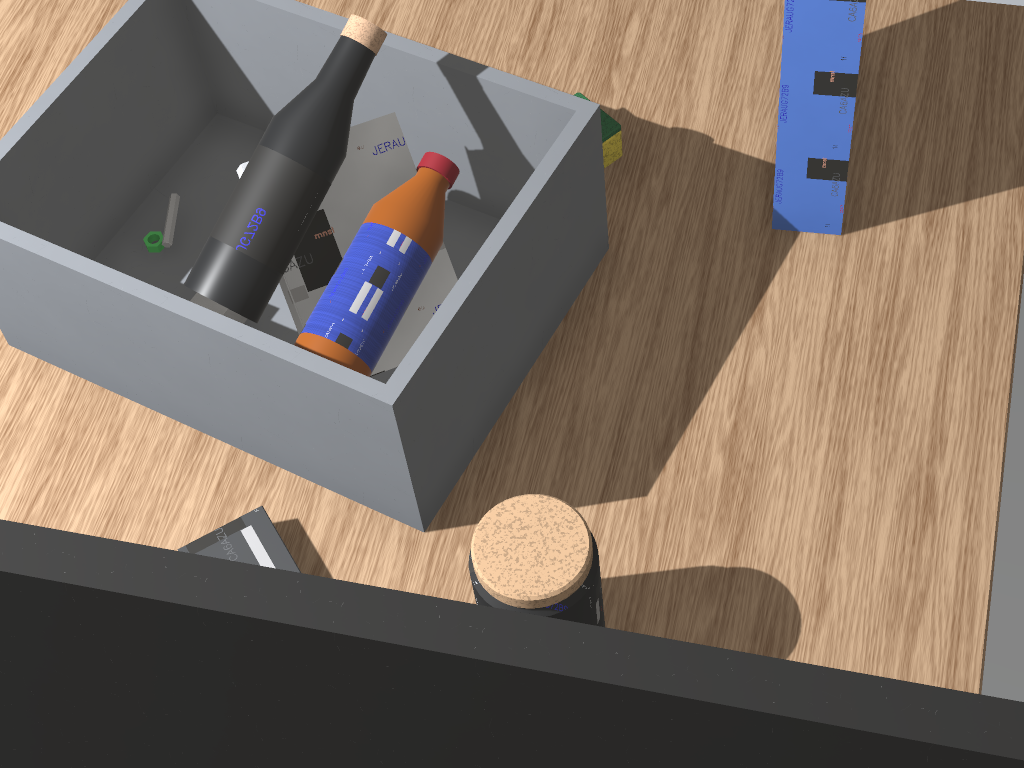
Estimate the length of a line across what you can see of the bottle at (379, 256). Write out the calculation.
Real size: about 5.8 cm
Edge pixels: (352, 241), (422, 280)
Apparent size = sqrt((422 - 352)^2 + (280 - 241)^2) = 80 px
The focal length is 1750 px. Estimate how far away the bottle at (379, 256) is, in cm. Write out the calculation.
Distance from the camera = focal length * real size / apparent size = 1750 * 5.8 / 80 = 126.9 cm
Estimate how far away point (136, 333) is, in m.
1.289
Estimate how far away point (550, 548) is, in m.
1.132
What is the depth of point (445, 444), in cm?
127.8
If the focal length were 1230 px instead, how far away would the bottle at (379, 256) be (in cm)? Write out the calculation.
Distance from the camera = focal length * real size / apparent size = 1230 * 5.8 / 80 = 89.2 cm
